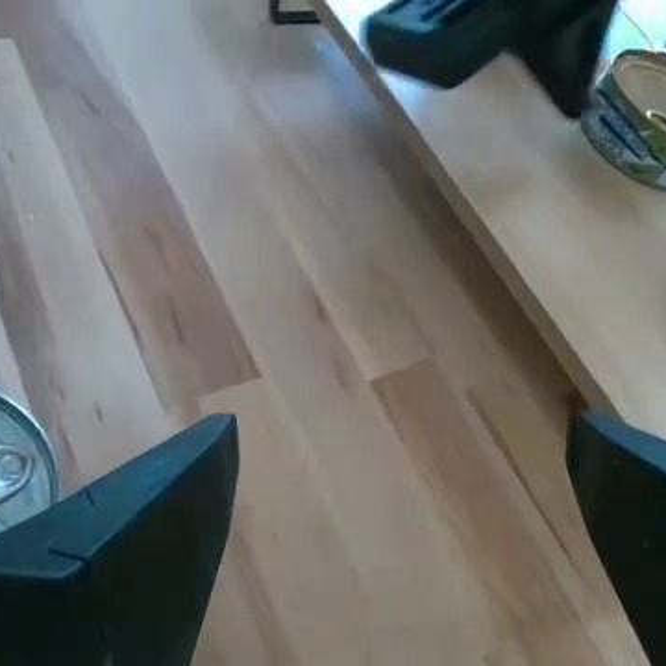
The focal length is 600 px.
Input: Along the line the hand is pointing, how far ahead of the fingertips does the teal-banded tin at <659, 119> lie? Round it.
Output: Around 26 cm
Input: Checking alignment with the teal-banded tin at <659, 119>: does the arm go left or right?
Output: Right
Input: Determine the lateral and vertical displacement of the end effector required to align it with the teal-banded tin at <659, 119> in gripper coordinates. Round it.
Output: 16 cm right, 5 cm up
